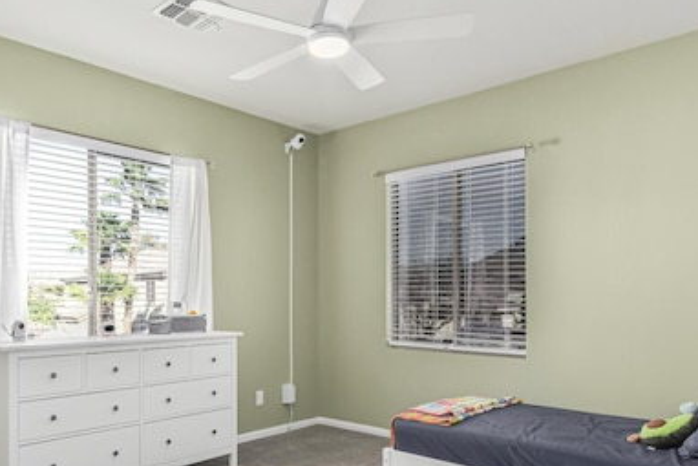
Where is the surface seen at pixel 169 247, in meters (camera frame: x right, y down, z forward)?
(-1.34, 0.11, 4.14)

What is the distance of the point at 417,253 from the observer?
15.8ft

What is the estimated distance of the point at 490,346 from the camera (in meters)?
4.29

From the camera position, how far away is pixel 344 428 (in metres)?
5.01

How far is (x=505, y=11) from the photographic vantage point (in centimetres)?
332

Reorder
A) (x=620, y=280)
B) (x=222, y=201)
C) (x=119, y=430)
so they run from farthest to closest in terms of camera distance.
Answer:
(x=222, y=201), (x=620, y=280), (x=119, y=430)

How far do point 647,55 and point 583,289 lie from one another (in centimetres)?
148

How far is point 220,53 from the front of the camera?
3.67m

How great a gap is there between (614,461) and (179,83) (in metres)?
3.58

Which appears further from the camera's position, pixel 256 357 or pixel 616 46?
pixel 256 357

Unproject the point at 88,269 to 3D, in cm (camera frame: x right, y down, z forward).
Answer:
(-173, 24, 364)

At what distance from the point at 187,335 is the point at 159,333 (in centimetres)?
21

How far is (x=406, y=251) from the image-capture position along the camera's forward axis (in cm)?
488

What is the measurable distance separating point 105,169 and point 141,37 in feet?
3.04

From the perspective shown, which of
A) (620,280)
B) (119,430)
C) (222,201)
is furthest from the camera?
(222,201)

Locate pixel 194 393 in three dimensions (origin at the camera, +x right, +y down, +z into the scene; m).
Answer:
(-1.02, 1.06, 3.60)

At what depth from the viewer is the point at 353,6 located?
2.47m

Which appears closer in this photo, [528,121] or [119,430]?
[119,430]

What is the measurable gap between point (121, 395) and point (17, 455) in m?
0.63

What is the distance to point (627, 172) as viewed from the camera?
382 centimetres

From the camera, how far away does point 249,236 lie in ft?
15.7

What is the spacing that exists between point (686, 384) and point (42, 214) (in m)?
4.03

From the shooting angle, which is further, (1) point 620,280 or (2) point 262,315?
(2) point 262,315
